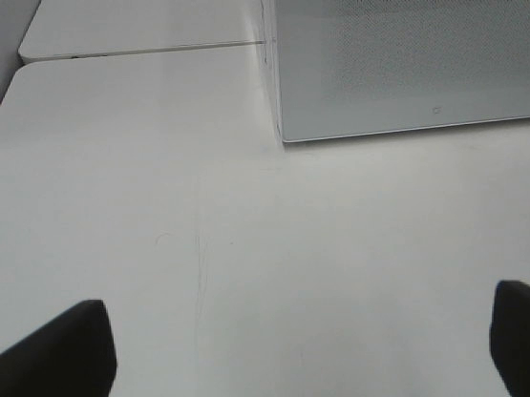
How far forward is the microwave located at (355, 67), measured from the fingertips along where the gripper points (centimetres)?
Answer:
37.3 cm.
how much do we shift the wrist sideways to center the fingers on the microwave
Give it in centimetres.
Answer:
Right: 5.5 cm.
